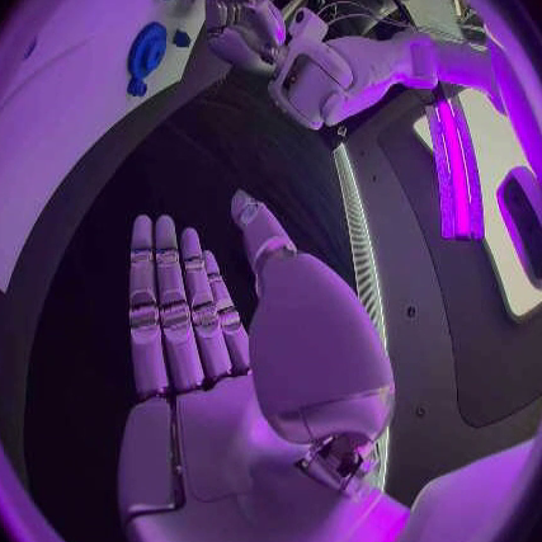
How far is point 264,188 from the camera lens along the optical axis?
103.0cm

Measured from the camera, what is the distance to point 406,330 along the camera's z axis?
111.4cm

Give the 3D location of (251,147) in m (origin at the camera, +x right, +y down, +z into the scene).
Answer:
(-0.126, -0.686, 1.072)

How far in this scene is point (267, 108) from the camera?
56.14 inches

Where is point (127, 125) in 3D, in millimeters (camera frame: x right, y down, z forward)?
(-211, -177, 164)

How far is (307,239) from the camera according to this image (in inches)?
46.23

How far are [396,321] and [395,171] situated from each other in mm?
1348

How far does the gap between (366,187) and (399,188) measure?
18.86 inches

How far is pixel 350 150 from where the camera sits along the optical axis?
2.33m

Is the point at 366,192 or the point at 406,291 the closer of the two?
the point at 406,291

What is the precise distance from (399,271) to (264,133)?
1506 millimetres

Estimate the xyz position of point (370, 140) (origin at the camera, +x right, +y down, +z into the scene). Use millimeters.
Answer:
(1463, -1530, 2008)

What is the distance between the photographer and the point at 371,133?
200.8 centimetres

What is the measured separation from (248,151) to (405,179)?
1658 mm

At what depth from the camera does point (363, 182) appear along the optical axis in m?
1.96

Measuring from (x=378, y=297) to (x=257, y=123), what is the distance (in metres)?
1.62

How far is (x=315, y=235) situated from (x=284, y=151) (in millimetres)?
653

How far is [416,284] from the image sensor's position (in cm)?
114.2

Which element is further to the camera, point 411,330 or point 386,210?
point 386,210

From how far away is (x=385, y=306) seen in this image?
4.392 feet
